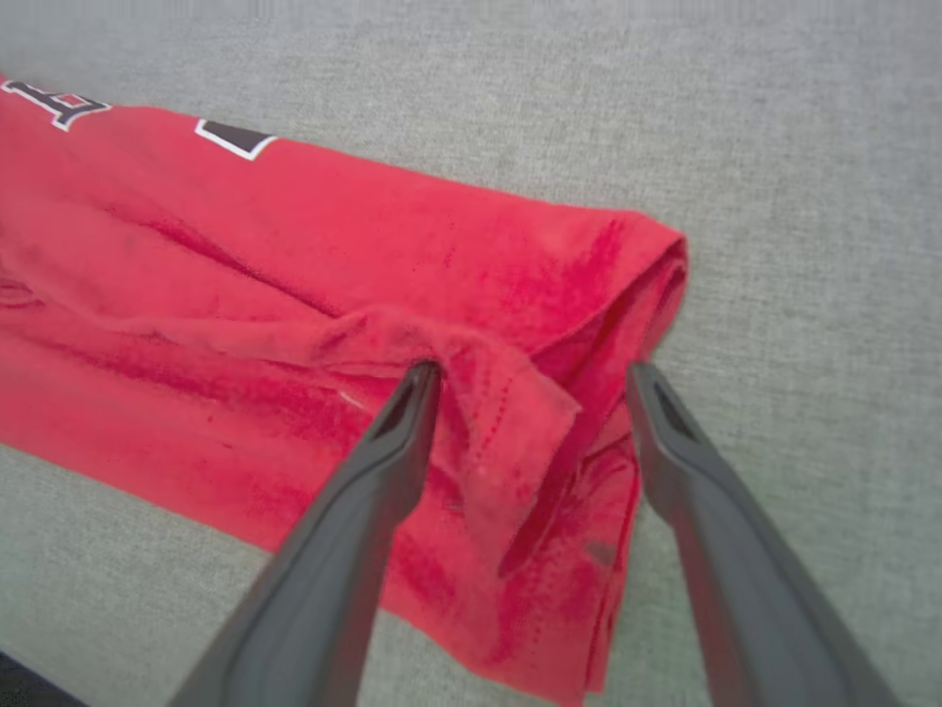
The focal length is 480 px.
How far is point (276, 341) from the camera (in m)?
0.133
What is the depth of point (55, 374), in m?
0.161
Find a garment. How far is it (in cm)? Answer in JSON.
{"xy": [187, 281], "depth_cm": 15.2}
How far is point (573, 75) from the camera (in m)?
0.163
